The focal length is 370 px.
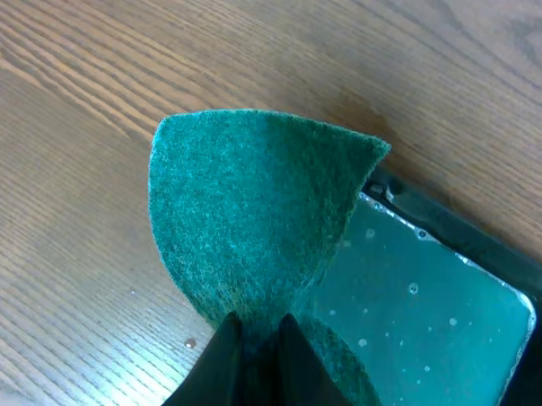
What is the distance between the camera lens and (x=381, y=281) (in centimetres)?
25.4

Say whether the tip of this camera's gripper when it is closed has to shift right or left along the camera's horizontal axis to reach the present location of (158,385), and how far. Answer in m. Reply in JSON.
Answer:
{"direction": "left", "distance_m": 0.069}

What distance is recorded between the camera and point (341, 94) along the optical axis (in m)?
0.291

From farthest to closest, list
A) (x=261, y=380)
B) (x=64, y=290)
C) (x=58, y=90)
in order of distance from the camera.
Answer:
(x=58, y=90), (x=64, y=290), (x=261, y=380)

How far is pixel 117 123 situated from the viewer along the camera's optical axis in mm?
274

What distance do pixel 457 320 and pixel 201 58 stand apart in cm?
27.1

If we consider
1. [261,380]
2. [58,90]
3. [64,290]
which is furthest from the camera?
[58,90]

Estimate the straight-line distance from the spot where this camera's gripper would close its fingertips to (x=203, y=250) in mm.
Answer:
26

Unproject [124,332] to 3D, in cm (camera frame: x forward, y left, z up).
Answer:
(24.1, 9.8, -8.6)

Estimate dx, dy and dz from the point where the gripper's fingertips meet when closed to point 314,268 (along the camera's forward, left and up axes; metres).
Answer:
(0.003, -0.016, 0.016)

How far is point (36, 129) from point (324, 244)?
0.263 m

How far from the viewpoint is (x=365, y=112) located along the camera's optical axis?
0.289 m

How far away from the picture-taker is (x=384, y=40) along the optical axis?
0.997ft

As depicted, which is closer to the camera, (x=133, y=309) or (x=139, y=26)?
(x=133, y=309)

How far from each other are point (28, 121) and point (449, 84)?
0.331 meters

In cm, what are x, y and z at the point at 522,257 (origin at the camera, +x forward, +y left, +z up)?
(23.1, -15.6, -3.4)

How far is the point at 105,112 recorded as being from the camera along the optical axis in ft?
0.903

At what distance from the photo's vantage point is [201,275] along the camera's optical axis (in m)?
0.099

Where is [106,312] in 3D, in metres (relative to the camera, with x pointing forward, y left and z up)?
(0.242, 0.111, -0.074)

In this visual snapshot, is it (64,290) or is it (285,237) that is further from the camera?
(64,290)

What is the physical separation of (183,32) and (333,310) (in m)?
0.245

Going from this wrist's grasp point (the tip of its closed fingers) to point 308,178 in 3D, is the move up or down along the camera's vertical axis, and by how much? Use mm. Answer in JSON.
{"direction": "up", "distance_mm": 41}

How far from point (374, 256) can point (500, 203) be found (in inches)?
4.28

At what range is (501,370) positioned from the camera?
24.7cm

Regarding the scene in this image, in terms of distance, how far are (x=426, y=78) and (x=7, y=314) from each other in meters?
0.354

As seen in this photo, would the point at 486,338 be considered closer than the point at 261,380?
No

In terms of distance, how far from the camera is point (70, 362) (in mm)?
234
